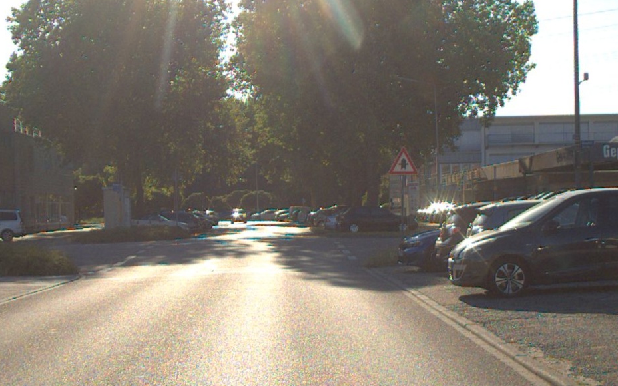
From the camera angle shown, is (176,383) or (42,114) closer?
(176,383)

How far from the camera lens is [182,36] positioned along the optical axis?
72.3 m

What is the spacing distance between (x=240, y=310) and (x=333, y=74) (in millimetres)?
46160

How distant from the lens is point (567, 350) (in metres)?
11.6

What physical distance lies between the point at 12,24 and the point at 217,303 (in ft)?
197

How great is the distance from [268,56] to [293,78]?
9.89ft

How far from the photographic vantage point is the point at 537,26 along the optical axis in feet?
225

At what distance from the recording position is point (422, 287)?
68.2 ft

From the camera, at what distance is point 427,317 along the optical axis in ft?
51.2

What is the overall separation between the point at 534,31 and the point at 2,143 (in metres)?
37.7

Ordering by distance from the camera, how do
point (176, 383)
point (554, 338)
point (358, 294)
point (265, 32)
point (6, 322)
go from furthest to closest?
point (265, 32) > point (358, 294) > point (6, 322) > point (554, 338) > point (176, 383)

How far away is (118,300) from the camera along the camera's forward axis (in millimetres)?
19503

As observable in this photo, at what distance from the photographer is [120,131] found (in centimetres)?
7138

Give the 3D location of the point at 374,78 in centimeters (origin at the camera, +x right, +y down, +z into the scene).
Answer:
(395, -656, 6471)

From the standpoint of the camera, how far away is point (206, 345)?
40.5 ft

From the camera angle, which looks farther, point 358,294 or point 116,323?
point 358,294

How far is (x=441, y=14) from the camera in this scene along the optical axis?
64918 mm

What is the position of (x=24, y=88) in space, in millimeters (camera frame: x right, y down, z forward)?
(-17351, -6073, 65626)

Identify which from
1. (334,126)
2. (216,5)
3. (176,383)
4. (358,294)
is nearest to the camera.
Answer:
(176,383)

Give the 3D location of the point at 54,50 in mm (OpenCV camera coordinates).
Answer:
(-15263, -8144, 64451)

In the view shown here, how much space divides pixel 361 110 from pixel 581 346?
50.0m

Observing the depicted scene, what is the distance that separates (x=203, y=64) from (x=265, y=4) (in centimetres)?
928

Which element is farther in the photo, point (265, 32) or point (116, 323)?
point (265, 32)
